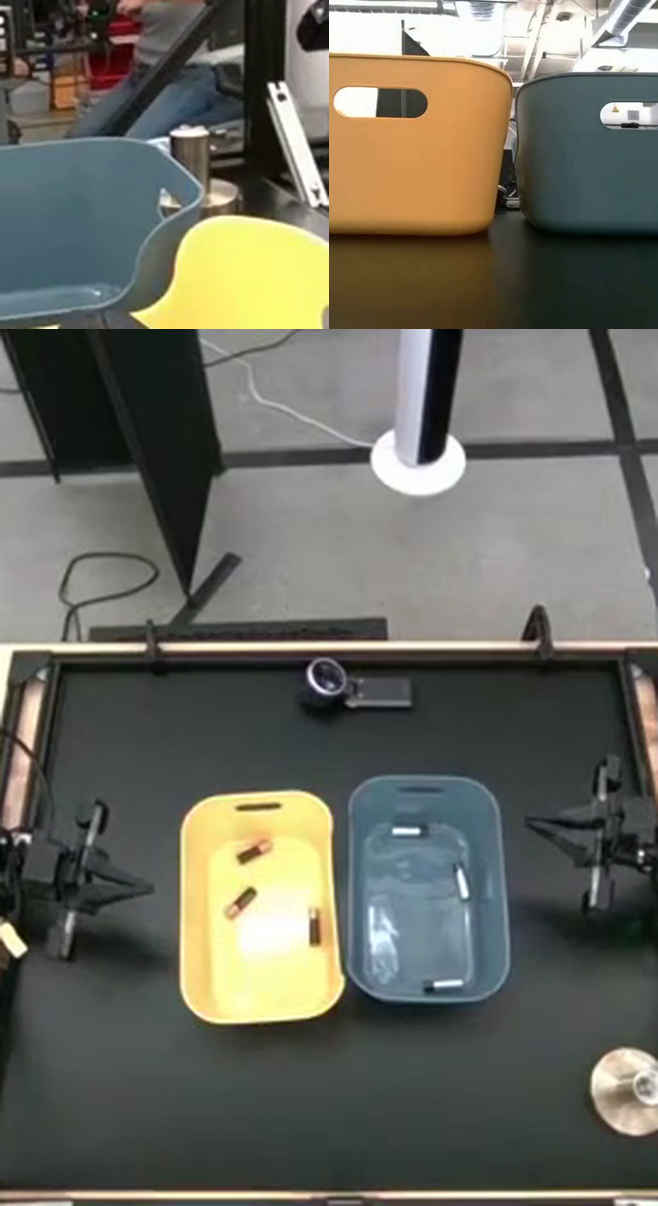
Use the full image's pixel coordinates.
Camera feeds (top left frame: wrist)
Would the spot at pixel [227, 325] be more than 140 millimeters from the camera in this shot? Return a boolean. true
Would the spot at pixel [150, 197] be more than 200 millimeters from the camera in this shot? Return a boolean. true
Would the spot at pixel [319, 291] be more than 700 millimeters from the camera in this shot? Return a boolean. false
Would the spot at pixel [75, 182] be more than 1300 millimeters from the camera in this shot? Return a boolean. false
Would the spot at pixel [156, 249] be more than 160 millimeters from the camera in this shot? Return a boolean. true
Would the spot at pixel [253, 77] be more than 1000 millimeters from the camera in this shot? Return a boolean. false
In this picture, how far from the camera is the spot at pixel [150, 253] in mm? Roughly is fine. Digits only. 346
